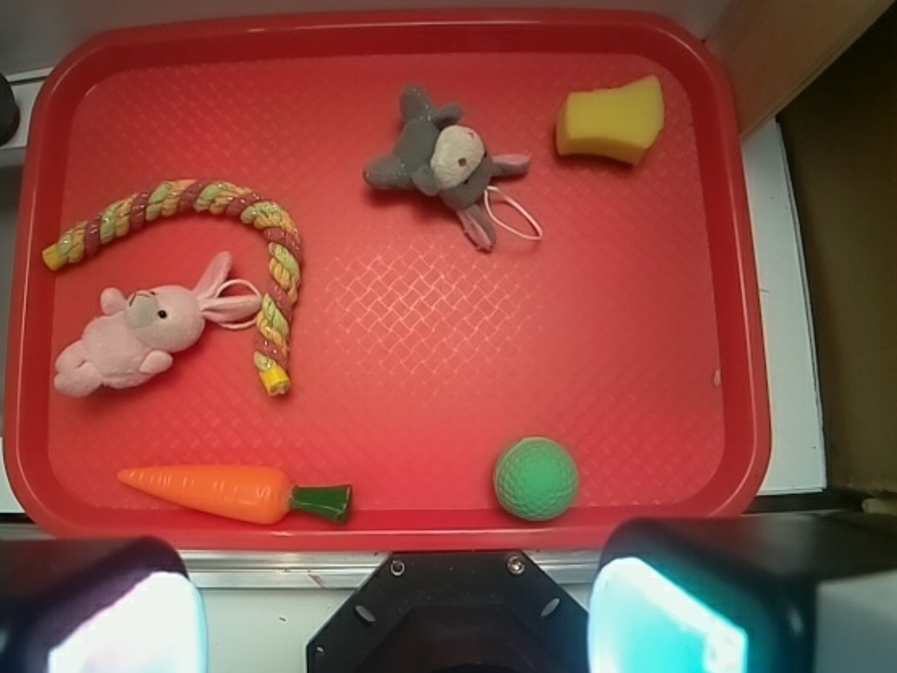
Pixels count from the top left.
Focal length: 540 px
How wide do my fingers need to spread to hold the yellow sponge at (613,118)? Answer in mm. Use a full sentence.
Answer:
The span of the yellow sponge at (613,118) from edge to edge is 40 mm.
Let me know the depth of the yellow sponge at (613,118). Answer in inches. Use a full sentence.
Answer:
The yellow sponge at (613,118) appears at a camera distance of 11.0 in.
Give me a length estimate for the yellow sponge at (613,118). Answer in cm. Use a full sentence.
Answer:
The longest side of the yellow sponge at (613,118) is approximately 5.9 cm.
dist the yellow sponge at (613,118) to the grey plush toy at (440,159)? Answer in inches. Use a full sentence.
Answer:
Measured point to point, the yellow sponge at (613,118) and the grey plush toy at (440,159) are 3.9 in apart.
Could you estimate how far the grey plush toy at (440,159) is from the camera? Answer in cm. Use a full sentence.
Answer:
The distance between the lens and the grey plush toy at (440,159) is 27.9 cm.
